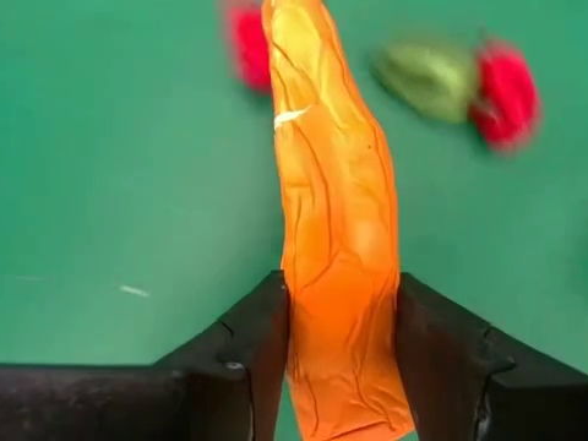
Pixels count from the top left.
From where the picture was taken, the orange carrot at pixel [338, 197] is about 9.5 centimetres away.
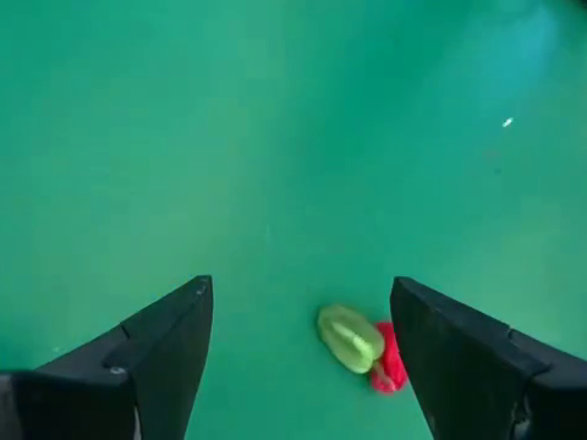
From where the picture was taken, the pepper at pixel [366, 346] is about 22.2 centimetres away.
